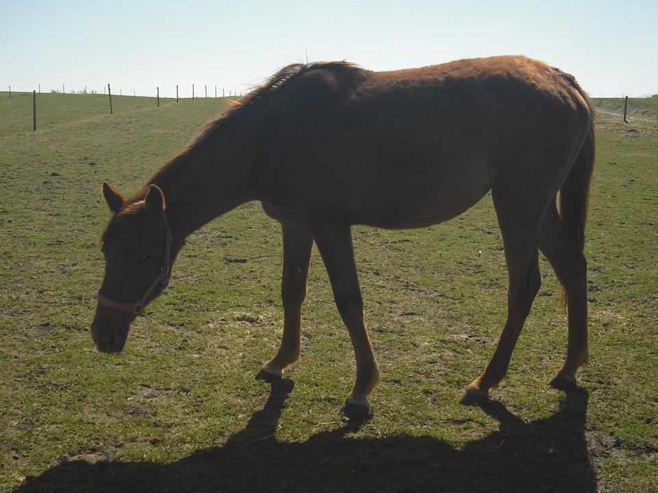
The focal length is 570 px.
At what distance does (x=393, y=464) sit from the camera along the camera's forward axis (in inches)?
133

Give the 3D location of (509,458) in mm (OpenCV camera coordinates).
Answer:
(1109, 1303, 3407)

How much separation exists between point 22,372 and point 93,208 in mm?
6213

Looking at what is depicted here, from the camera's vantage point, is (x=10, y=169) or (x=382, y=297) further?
(x=10, y=169)

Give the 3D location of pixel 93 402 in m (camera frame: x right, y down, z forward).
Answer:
(-1.68, 1.11, 4.06)

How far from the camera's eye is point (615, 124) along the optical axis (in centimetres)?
2101

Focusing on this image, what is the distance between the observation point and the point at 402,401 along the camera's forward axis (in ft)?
13.6

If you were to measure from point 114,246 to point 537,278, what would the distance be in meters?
3.02

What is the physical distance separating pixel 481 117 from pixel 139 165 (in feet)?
37.7

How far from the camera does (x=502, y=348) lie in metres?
4.19

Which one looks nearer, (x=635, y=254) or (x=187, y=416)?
(x=187, y=416)

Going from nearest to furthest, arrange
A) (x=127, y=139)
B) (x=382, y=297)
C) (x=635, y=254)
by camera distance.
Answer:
1. (x=382, y=297)
2. (x=635, y=254)
3. (x=127, y=139)

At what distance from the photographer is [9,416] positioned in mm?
3818

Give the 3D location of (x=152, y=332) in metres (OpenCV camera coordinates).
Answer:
(-1.64, 0.80, 5.29)

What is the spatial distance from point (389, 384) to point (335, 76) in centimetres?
242

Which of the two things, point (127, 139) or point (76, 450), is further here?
point (127, 139)

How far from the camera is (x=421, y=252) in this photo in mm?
7980

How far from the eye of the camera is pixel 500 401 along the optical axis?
4125 mm

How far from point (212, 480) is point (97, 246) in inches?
220

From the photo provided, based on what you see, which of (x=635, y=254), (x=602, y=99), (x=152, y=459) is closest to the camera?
(x=152, y=459)

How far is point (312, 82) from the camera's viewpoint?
430cm

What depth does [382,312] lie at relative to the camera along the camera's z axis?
19.1 feet

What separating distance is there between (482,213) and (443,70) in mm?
6513
